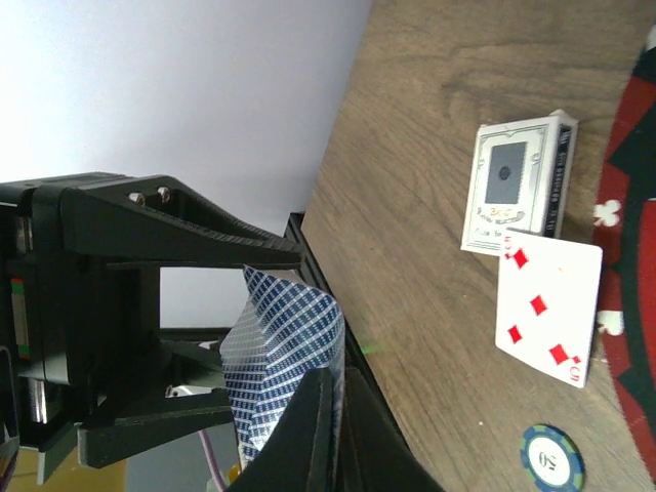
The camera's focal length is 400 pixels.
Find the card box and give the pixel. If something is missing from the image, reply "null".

[518, 185]

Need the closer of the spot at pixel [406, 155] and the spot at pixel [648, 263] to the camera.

spot at pixel [648, 263]

